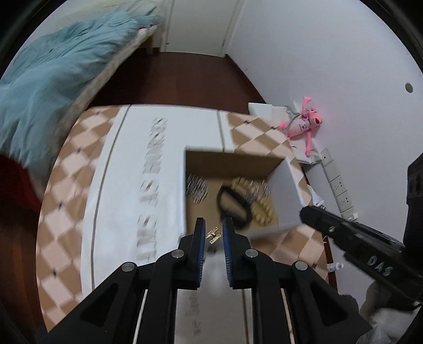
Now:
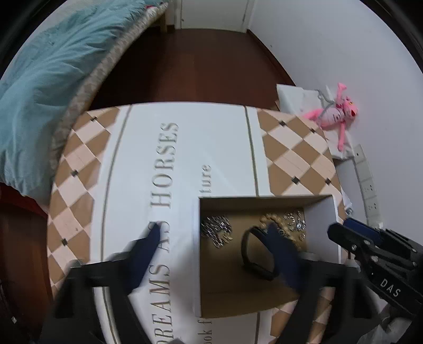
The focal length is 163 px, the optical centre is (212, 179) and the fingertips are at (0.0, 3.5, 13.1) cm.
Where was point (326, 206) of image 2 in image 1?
[282, 169]
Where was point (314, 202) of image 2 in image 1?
[273, 169]
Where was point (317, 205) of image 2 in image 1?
[276, 170]
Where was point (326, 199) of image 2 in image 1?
[281, 162]
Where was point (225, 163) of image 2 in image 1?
[202, 145]
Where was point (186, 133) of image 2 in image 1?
[173, 125]
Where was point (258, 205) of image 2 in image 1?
[229, 168]
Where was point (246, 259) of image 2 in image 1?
[221, 209]
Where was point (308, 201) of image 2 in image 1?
[269, 170]
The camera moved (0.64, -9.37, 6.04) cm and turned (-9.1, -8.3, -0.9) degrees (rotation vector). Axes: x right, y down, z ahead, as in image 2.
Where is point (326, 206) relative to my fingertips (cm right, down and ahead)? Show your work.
In image 1: (282, 169)
Lens distortion: too large to triangulate
Depth: about 18.0 cm
Right of the camera: about 15.5 cm
Down from the camera: about 3.7 cm
From the fingertips = (right, down, depth) - fingertips = (15.5, 3.7, 18.0) - (0.0, 3.5, 13.1) = (15.5, 0.2, 4.9) cm
Would the fingertips close on that exact spot? no
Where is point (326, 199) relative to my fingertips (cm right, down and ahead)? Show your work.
In image 1: (281, 162)
Lens distortion: too large to triangulate
Depth: about 17.9 cm
Right of the camera: about 15.4 cm
Down from the camera: about 2.6 cm
From the fingertips = (right, down, depth) - fingertips = (15.4, 2.6, 17.9) - (0.0, 3.5, 13.1) = (15.4, -0.9, 4.8) cm
Would the fingertips close on that exact spot? no
